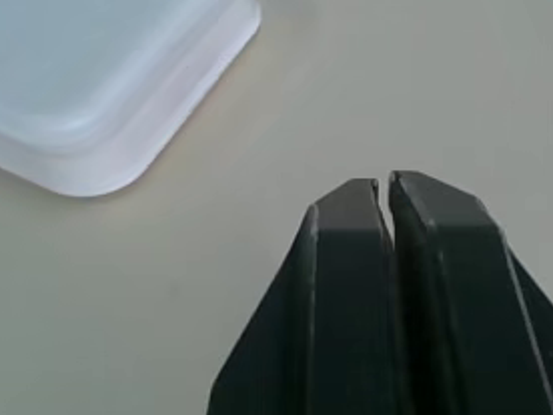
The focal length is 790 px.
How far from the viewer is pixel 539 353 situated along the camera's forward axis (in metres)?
0.064

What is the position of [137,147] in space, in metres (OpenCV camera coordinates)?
(-0.031, -0.014, 0.177)

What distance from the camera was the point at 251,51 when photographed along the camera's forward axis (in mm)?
203

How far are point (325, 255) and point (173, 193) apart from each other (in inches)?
4.46

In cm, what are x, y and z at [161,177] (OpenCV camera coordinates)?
(-2.6, -0.7, 18.5)

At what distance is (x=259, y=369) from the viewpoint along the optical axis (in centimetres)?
6.6

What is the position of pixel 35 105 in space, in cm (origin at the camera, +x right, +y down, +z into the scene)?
(-5.0, -2.1, 16.6)

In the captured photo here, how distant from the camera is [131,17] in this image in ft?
0.579

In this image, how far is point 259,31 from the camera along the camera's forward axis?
20.6 centimetres

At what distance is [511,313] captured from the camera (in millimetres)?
66

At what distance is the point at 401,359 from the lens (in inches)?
2.50

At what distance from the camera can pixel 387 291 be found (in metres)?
0.069

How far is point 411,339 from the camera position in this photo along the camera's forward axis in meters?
0.069
